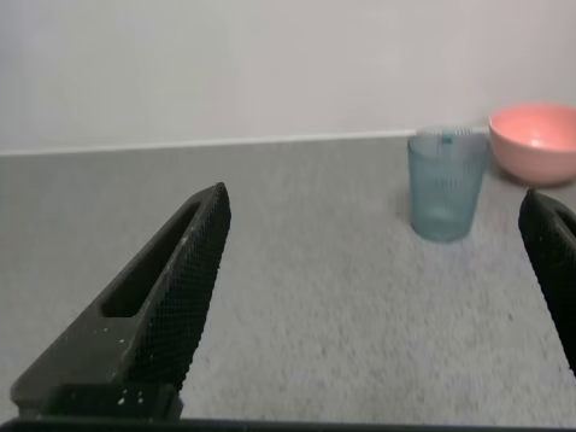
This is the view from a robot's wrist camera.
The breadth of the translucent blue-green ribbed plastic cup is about 7.3 centimetres.
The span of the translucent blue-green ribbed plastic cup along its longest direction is 12.9 centimetres.
